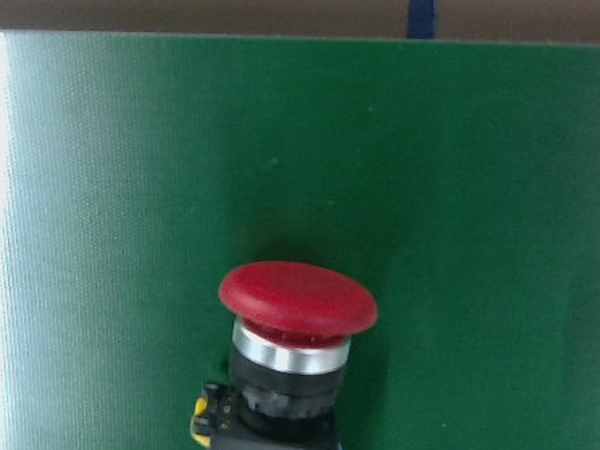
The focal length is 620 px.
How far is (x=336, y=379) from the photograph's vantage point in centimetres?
15.8

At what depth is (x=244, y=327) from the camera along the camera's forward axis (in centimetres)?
15.4

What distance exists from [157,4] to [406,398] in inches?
6.12

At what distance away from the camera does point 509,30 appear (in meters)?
0.225

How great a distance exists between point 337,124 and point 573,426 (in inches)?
4.38

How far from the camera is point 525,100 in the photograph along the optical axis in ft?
0.535

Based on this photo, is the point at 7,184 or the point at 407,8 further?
the point at 407,8

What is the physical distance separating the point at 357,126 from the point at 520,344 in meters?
0.077

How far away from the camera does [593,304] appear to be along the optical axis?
175mm

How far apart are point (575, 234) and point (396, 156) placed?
0.054 meters

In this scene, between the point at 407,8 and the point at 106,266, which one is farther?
the point at 407,8

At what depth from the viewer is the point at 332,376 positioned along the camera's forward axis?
0.511 feet

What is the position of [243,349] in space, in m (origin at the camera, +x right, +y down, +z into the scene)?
(-0.014, 0.031, 0.154)

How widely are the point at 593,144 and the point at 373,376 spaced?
0.283 ft

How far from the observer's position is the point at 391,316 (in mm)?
174

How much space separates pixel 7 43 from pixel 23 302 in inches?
2.70

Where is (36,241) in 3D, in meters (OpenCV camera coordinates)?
(-0.071, 0.004, 0.167)

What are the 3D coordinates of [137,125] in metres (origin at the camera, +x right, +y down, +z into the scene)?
(-0.042, -0.026, 0.162)

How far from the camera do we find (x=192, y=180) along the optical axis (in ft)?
0.542

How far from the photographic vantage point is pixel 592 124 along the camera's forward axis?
0.541 ft

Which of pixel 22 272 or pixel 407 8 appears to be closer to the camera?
pixel 22 272
